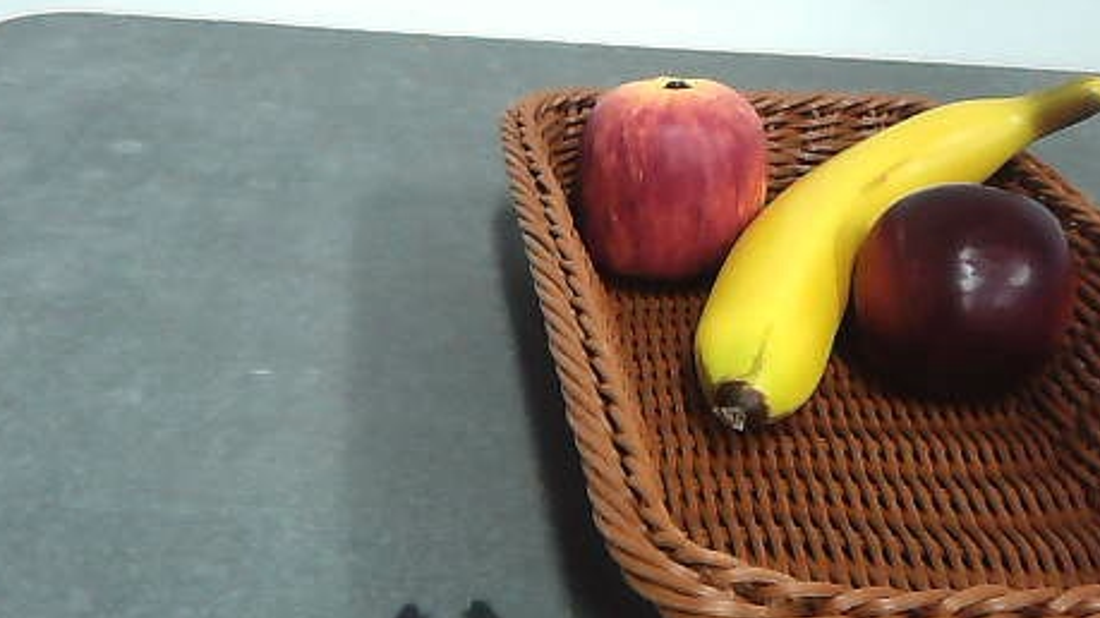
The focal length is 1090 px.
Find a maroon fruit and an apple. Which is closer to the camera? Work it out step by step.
Maroon fruit: pixel (962, 283), depth ≈ 32.5 cm
Apple: pixel (669, 178), depth ≈ 37.2 cm
Compare the depths: 32.5 < 37.2
Answer: maroon fruit
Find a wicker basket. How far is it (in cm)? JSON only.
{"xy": [720, 588], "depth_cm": 20.9}
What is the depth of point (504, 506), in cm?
31.4
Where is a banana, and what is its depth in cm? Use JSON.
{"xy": [811, 240], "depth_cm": 35.6}
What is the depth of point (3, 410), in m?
0.340
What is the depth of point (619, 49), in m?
0.702
